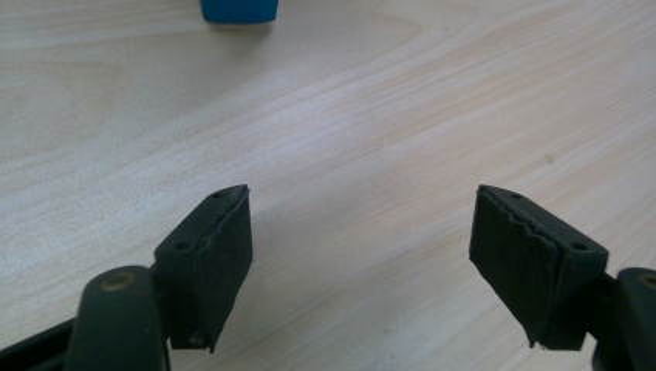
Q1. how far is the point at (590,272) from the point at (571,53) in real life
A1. My estimate is 7.3 inches.

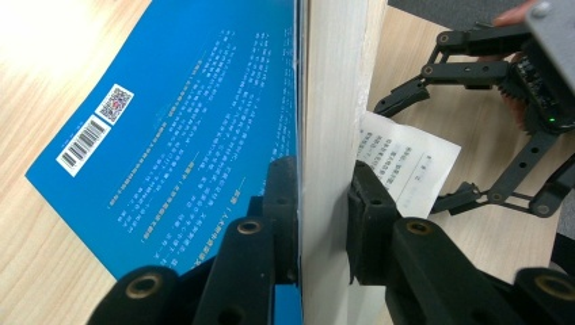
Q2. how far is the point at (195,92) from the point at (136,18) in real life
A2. My estimate is 4.2 inches.

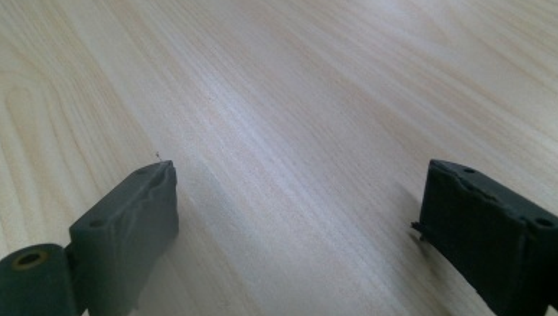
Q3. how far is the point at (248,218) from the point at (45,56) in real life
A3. My estimate is 4.8 inches.

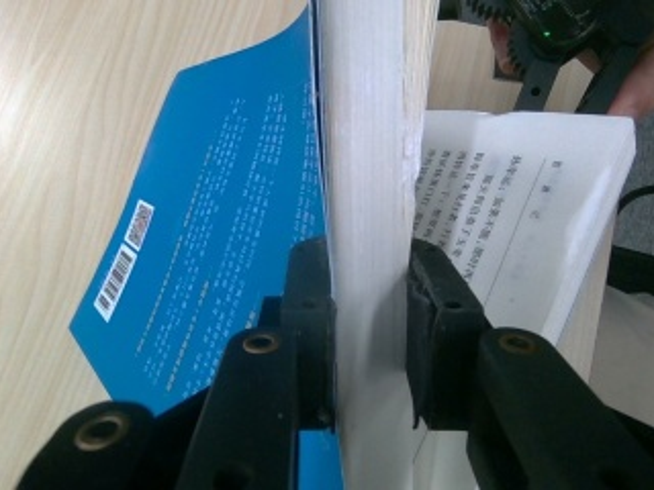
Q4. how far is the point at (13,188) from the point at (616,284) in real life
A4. My estimate is 20.2 inches.

